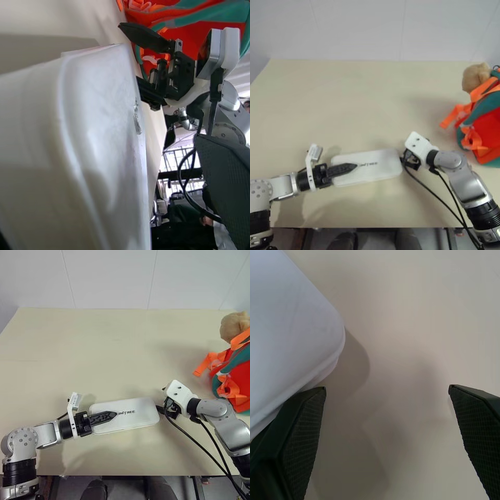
### what depth is the box at <63, 156> at
Close to 2.5 inches.

### Identify the one closer to the camera: pixel <126, 10> or pixel <91, 29>.
Closer: pixel <91, 29>

### What's the depth of the backpack at <195, 21> in this frame?
It's about 14.5 inches away.

### Pixel <220, 114> is how far from the camera?
Roughly 11.2 inches.

### So how far away from us is pixel <41, 179> in this picture?
Roughly 2.5 inches.

### How far into the scene is pixel <214, 10>, counting from the camera?
14.2 inches.

### How far off is pixel <238, 239> from whoever took this picture?
It's 2.9 inches away.

### How far from the camera would you say pixel <32, 159> is?
Somewhere near 2.4 inches.

